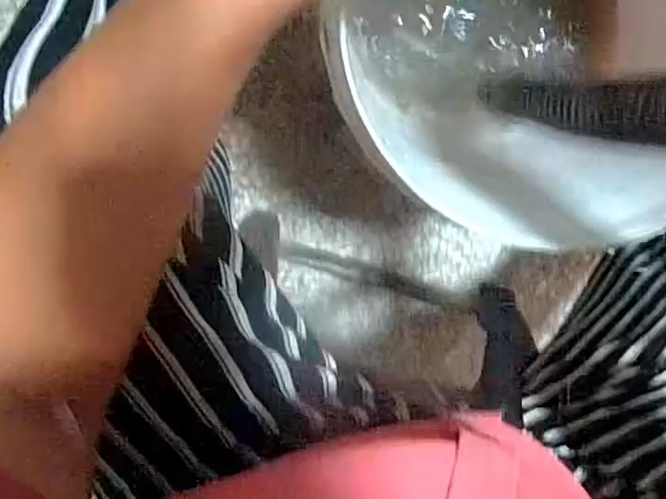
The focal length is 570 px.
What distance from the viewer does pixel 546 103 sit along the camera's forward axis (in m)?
0.493

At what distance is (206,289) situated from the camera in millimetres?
262

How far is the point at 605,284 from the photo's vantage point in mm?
500

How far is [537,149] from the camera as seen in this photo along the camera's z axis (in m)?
0.464

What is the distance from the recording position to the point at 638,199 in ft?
1.175
